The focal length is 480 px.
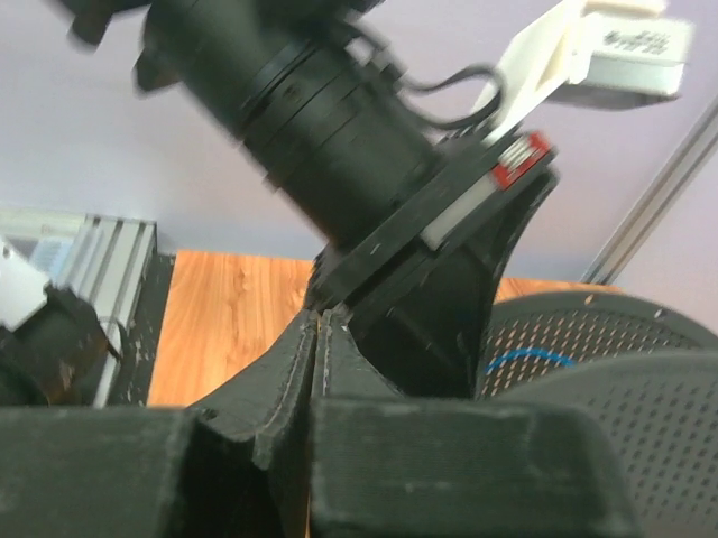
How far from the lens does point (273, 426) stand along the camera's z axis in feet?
0.213

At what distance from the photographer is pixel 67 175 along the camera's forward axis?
0.594 m

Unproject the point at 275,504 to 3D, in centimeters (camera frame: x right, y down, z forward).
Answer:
(-1.1, 3.1, 6.2)

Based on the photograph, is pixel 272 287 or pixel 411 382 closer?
pixel 411 382

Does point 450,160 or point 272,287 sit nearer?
point 450,160

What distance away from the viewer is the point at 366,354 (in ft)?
0.603

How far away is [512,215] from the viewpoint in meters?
0.171

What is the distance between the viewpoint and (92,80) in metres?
0.523

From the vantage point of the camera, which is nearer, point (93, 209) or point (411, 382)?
point (411, 382)

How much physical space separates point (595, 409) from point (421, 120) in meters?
0.109

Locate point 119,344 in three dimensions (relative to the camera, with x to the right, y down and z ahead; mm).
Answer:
(-258, 81, 503)

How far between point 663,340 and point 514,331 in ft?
0.189

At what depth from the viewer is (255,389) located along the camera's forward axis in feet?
0.277

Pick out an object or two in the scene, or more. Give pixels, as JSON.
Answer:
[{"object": "cable", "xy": [537, 352]}]

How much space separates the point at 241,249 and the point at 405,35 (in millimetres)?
364

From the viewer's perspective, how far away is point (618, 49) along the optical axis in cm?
16.0

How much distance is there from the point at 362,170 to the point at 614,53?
90 mm

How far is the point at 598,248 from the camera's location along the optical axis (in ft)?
2.664
